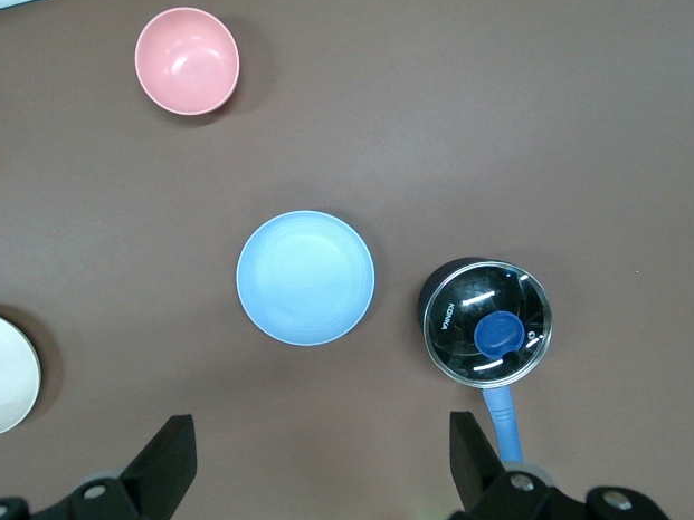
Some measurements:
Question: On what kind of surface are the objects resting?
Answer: The objects are resting on a plain, greyish-brown flat surface.

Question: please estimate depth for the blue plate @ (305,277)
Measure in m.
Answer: about 0.645 m

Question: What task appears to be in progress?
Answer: Possibly robotic handling of kitchenware

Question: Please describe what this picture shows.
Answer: The picture shows a pink bowl, a light blue plate, a dark pot with a glass lid and a blue handle, and part of a white round object, with two black gripper fingers at the bottom edge.

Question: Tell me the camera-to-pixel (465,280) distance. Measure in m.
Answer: about 0.560 m

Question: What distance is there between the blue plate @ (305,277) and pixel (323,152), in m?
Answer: about 0.184 m

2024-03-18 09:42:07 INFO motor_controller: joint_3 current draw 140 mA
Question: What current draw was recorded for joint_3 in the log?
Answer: 140 mA

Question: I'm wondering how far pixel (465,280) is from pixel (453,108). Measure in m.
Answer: about 0.249 m

